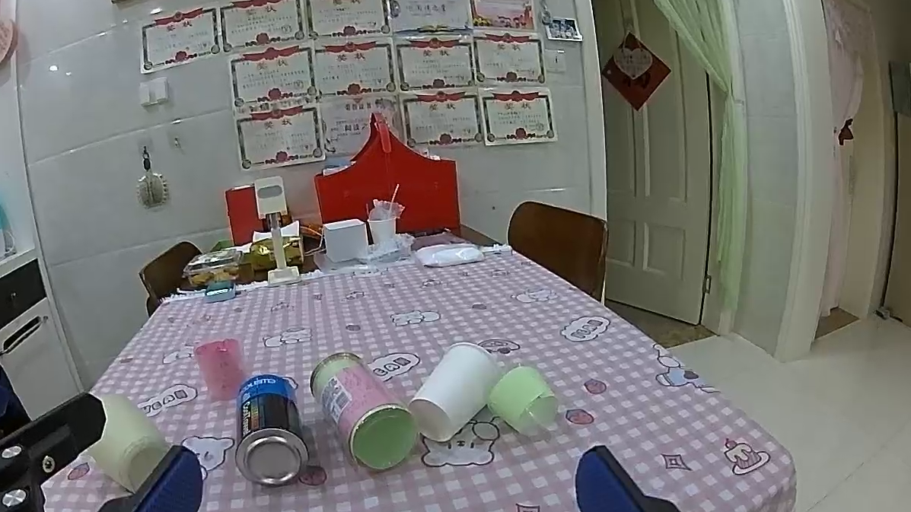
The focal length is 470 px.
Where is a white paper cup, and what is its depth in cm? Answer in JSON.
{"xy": [458, 388], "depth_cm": 44.2}
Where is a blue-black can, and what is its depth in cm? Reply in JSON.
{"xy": [272, 453], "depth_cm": 38.7}
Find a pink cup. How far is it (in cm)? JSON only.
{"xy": [218, 357], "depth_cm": 54.3}
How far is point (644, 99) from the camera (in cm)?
200.2
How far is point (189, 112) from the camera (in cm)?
132.9
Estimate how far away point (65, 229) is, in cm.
137.7
